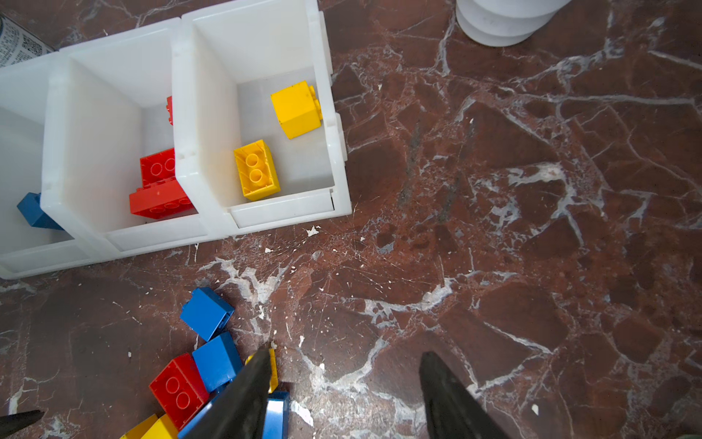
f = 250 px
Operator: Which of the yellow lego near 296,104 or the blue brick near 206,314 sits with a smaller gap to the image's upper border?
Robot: the yellow lego
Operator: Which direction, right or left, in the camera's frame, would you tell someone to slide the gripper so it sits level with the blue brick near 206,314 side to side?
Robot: left
